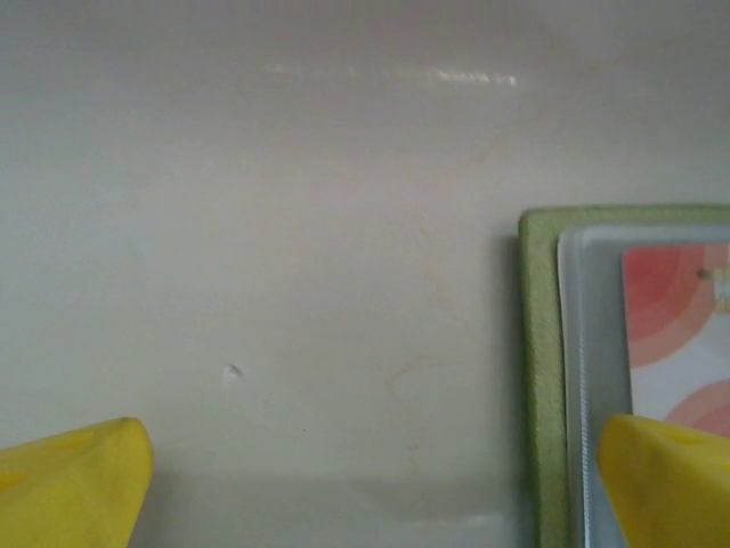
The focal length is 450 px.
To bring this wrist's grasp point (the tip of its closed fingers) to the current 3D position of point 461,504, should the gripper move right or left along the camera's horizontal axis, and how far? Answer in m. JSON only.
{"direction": "right", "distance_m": 0.023}

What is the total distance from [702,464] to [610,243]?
2.17 inches

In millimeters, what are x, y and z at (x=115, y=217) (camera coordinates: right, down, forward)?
(-64, -14, 114)

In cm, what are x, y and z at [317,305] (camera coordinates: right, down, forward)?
(-1.2, 0.8, 11.5)

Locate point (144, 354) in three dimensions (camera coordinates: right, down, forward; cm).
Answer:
(-5.6, 2.0, 11.2)

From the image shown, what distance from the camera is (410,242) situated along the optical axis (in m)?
0.12

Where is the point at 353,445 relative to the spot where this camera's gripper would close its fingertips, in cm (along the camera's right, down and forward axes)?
(-0.5, 0.9, 2.1)

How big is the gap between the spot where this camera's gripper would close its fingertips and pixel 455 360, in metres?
0.03

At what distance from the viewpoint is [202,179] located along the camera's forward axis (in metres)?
0.12

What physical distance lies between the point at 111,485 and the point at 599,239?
118 mm

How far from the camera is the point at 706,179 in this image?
123mm

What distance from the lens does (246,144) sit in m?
0.12

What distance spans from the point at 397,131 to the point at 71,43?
8.8 cm

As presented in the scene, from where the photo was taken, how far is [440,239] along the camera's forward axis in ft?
0.39

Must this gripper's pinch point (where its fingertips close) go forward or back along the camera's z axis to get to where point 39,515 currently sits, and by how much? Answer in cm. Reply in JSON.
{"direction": "back", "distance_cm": 2.8}

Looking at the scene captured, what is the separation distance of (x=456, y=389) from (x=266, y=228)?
0.212 feet

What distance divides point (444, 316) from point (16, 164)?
4.58 inches

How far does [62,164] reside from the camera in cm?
11.4

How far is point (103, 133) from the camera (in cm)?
11.5

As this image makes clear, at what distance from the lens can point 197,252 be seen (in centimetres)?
11.4

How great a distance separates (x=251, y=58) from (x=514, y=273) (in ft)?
0.29

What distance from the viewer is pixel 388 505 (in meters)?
0.11
